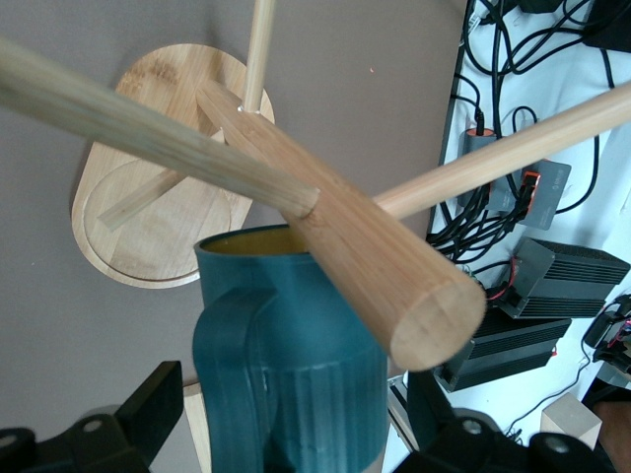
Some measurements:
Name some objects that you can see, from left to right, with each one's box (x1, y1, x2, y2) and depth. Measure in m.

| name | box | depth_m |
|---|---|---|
| wooden mug tree | [0, 40, 631, 371] | 0.075 |
| wooden board | [72, 44, 251, 289] | 0.345 |
| wooden block | [183, 383, 211, 473] | 0.454 |
| teal mug | [193, 226, 387, 473] | 0.131 |
| wooden block | [540, 393, 602, 449] | 0.984 |

